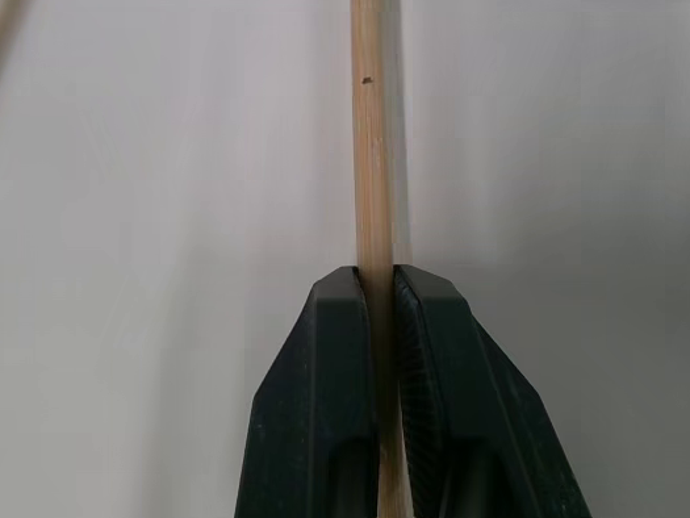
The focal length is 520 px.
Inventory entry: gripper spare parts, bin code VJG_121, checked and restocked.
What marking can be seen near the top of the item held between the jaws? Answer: A small dark spot
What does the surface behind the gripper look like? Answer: Plain, pale white or grey
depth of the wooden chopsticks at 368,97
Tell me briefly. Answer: 12.0 cm, roughly.
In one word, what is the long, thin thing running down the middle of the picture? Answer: Stick
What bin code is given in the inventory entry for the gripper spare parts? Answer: VJG_121
